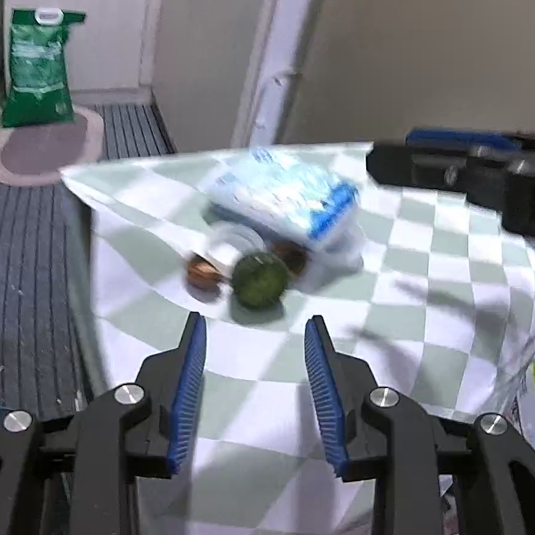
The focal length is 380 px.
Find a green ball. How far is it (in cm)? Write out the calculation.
Location: (261, 278)
Endpoints: (245, 307), (272, 253)
Apparent size = √((272 − 245)² + (307 − 253)²) = 60 px
Real size ≈ 2.6 cm
Distance = focal length × real size ÷ apparent size = 380 × 2.6 ÷ 60 = 16.5 cm
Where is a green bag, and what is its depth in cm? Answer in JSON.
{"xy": [40, 32], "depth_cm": 98.5}
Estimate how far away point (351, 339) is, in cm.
15.1
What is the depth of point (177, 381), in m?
0.09
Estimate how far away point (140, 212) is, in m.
0.20
